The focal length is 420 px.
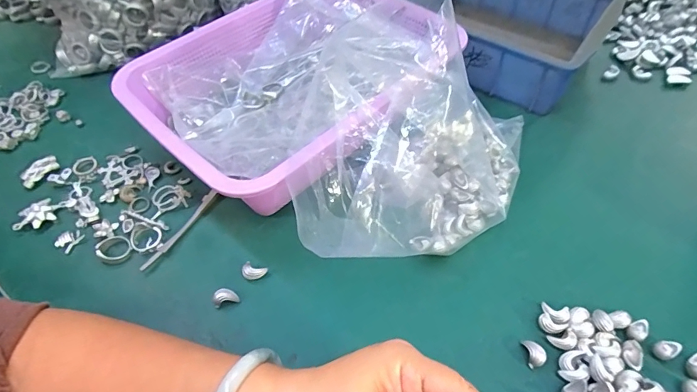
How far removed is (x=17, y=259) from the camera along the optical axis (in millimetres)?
366

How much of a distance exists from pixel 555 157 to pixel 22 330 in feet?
1.47

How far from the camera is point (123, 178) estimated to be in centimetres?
41.6

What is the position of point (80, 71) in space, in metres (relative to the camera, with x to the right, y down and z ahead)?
(-0.332, -0.154, 0.517)

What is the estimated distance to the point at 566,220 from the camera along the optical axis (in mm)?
372

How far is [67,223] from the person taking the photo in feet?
1.26

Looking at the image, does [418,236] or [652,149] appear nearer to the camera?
[418,236]

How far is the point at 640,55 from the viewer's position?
0.51 m

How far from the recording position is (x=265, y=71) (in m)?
0.45

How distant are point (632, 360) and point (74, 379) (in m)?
0.36

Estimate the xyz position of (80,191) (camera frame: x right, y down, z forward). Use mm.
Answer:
(-261, -4, 407)

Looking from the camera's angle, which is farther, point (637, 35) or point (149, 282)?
point (637, 35)

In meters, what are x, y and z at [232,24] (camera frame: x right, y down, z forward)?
(-0.127, -0.187, 0.455)

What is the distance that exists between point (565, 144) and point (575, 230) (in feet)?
0.35

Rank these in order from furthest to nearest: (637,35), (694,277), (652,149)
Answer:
(637,35) → (652,149) → (694,277)

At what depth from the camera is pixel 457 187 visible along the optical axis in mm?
377

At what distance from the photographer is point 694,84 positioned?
18.83 inches

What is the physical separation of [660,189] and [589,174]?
0.06m

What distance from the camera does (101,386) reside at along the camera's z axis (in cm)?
23.1

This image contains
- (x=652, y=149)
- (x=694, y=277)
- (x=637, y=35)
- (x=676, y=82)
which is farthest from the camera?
(x=637, y=35)

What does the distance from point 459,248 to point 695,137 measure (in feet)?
0.97

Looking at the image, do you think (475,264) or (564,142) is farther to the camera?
(564,142)

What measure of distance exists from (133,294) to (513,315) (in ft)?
1.00
